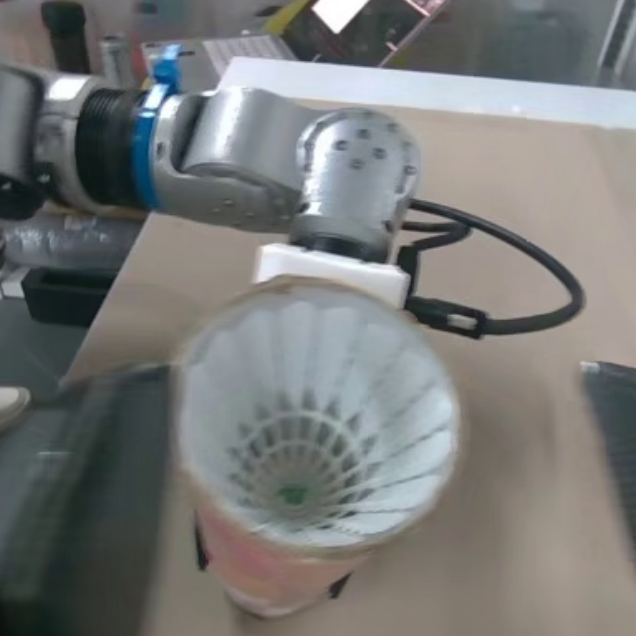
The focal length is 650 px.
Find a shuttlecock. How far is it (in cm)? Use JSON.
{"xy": [353, 424], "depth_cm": 17.9}
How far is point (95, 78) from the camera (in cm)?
31.3
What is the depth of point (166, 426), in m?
0.097
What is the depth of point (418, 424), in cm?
16.5
